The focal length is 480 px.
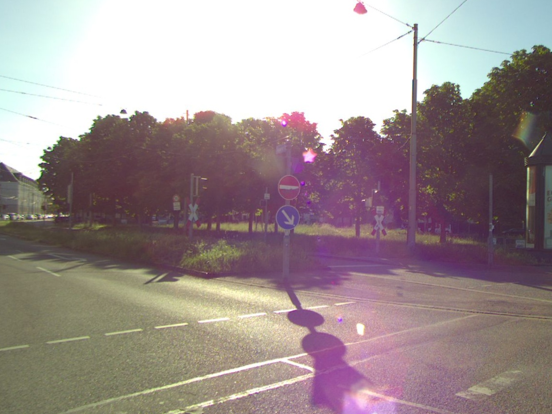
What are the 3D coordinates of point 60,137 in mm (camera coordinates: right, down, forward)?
(-31286, -9715, 73341)

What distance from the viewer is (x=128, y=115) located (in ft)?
171

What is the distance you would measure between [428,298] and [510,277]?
564 cm

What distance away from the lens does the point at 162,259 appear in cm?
1588

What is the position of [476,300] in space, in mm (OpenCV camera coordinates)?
(3879, 1738, 9039)

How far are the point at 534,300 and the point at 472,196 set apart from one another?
24542mm

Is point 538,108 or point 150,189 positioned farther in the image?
point 150,189

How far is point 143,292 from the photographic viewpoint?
33.3 feet

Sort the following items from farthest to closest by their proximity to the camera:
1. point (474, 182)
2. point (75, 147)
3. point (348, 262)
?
point (75, 147), point (474, 182), point (348, 262)

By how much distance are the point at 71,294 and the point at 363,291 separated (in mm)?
6042

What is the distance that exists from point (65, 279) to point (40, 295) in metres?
2.54

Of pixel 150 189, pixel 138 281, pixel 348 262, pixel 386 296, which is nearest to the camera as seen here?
pixel 386 296

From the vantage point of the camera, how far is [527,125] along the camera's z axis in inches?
1099

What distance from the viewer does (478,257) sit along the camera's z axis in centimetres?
1915

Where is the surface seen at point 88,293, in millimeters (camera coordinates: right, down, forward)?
(-3813, 1714, 10144)

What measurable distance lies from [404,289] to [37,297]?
300 inches

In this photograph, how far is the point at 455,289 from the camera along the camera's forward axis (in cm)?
1081

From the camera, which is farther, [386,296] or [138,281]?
[138,281]

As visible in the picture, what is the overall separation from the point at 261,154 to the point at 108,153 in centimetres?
2531

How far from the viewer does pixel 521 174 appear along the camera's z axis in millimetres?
29205

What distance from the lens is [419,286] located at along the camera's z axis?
1126cm

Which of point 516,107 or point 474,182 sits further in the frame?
point 474,182

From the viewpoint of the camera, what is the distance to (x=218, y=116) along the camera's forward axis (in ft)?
127
